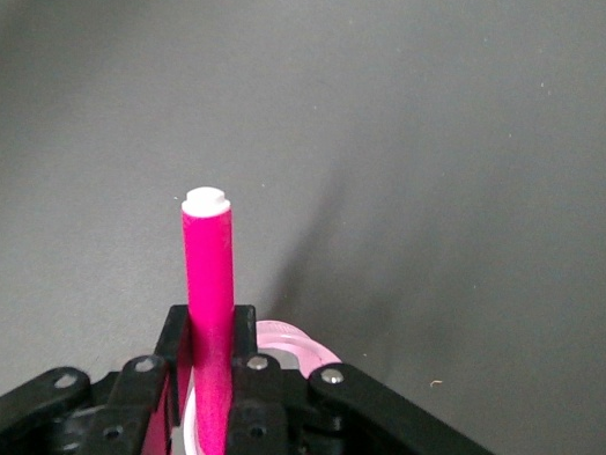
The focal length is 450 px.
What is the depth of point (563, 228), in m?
0.324
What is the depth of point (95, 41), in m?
0.365
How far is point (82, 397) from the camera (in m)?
0.108
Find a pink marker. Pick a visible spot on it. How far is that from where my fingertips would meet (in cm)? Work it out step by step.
Where the fingertips would meet: pixel (213, 351), depth ≈ 16.4 cm
Pink marker: pixel (206, 208), depth ≈ 13.9 cm
Ahead = object depth - fingertip depth = 13.9 - 16.4 = -2.5 cm
Right of the fingertips ≈ -0.1 cm
Down from the fingertips ≈ -5.4 cm
Straight-line distance = √(ahead² + right² + down²) = √((-2.5)² + (-0.1)² + (-5.4)²) = 6.0 cm
